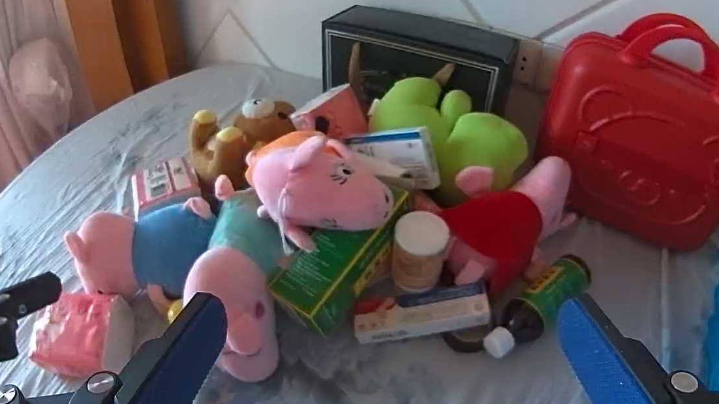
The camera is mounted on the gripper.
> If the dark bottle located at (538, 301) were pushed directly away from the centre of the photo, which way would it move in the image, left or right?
right
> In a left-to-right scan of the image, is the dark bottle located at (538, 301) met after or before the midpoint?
after
